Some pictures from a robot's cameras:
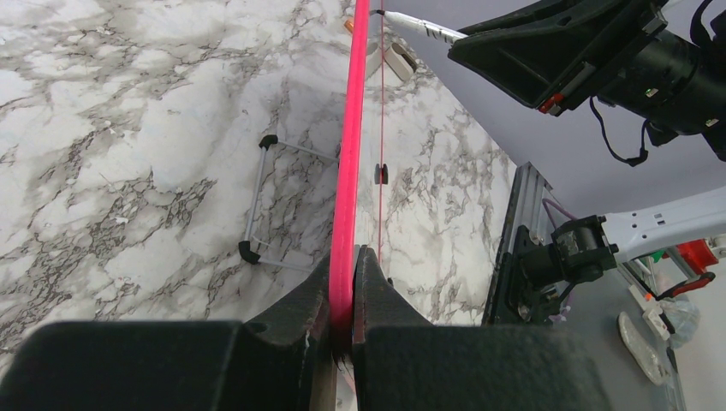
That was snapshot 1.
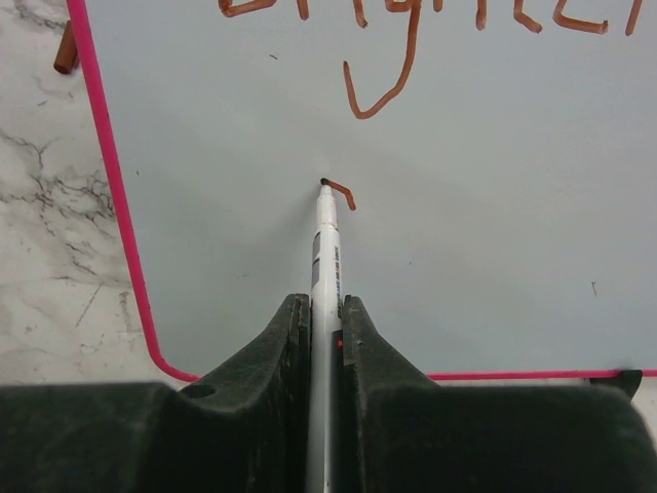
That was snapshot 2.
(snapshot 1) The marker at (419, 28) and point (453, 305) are 35.4 centimetres apart.
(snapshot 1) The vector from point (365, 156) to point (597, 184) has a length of 60.1 centimetres.
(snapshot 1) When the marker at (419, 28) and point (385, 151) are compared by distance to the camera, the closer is the marker at (419, 28).
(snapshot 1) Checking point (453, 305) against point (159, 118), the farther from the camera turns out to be point (453, 305).
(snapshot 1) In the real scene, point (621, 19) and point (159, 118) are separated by 38.9 centimetres, point to point.
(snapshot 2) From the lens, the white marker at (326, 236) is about 15.9 centimetres away.
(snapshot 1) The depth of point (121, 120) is 33.8 centimetres.
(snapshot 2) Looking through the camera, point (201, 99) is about 17.4 centimetres away.
